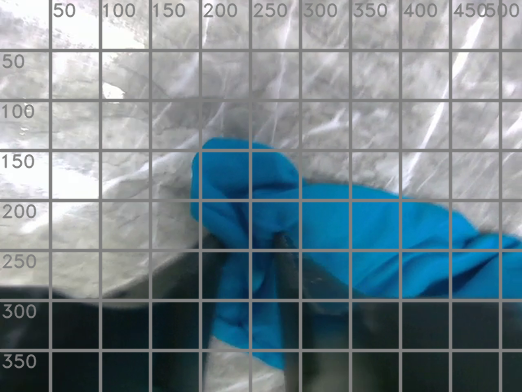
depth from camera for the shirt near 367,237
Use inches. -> about 6.8 inches
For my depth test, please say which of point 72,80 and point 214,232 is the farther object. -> point 214,232
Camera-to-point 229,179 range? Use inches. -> about 5.6 inches
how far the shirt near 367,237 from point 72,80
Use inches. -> about 6.0 inches
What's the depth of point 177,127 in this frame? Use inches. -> about 5.1 inches
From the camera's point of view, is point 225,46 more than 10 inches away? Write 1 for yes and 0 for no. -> 0
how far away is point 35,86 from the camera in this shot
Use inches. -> about 4.4 inches
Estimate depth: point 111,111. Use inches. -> about 4.8 inches
